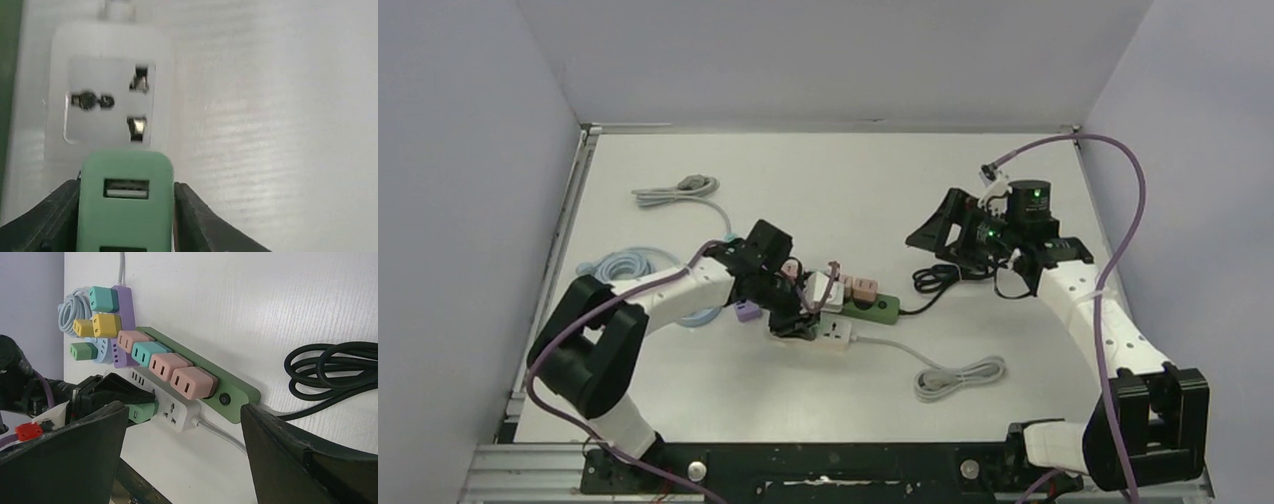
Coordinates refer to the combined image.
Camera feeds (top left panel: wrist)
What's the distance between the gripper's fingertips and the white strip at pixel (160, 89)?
4.0 centimeters in a straight line.

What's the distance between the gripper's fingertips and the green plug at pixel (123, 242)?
4.0 centimeters in a straight line.

